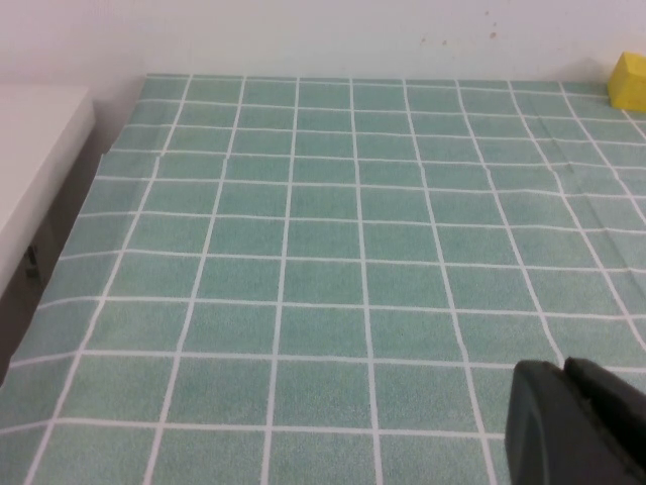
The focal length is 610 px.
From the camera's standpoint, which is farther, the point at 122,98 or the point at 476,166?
the point at 122,98

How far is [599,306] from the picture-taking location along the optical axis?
15.64 inches

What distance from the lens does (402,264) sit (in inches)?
16.30

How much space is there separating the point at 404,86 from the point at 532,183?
180 millimetres

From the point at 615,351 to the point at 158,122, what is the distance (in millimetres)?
392

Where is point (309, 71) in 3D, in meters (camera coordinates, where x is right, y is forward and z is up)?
(-0.016, 0.607, 0.175)

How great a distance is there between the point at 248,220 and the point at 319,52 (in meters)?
0.235

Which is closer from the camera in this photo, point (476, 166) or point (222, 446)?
point (222, 446)

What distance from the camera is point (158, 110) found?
545mm

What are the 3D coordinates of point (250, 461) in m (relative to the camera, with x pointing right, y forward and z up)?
(-0.037, 0.303, -0.104)

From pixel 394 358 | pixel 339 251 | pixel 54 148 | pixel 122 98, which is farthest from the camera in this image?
pixel 122 98

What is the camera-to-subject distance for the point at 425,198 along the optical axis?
47.2cm

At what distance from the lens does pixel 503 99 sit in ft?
1.978

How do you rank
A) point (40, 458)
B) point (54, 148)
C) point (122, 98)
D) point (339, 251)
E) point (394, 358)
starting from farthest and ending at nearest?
point (122, 98), point (54, 148), point (339, 251), point (394, 358), point (40, 458)

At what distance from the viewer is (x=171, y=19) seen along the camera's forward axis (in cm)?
55.9

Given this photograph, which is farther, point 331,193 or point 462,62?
point 462,62

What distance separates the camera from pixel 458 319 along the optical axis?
0.380 m

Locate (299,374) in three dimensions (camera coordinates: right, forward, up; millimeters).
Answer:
(-15, 342, -70)

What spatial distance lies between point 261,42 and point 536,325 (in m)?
0.367

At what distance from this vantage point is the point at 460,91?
61.1 cm

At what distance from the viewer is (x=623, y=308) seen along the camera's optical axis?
398 millimetres

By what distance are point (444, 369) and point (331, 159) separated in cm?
21.8

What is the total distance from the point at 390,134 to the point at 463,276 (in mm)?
179
